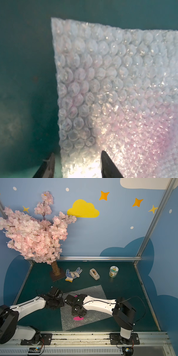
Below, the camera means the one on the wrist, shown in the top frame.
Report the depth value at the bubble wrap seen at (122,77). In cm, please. 8.9 cm
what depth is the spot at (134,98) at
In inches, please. 3.9 in
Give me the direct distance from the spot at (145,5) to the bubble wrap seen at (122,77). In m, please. 0.060 m
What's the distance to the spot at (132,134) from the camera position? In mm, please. 108 mm
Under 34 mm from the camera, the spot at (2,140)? no
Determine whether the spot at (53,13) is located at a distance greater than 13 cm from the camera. no
